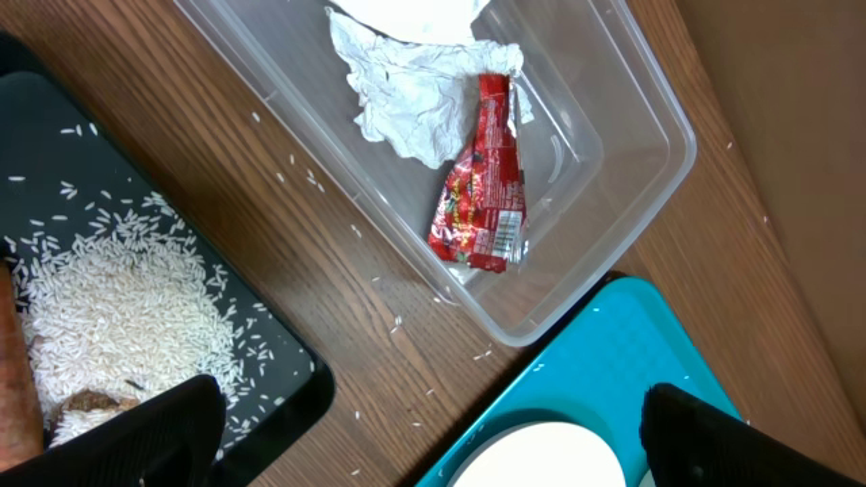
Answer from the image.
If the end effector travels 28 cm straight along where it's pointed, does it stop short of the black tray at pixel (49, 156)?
No
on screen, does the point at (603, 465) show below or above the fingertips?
The point at (603, 465) appears below the fingertips in the image.
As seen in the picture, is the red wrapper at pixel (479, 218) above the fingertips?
Yes.
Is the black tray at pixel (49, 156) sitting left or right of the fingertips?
The black tray at pixel (49, 156)? left.
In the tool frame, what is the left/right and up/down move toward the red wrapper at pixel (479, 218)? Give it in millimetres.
Move 33 mm to the right and 49 mm down.
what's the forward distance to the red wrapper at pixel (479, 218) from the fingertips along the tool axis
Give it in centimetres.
Estimated 22.0 cm.
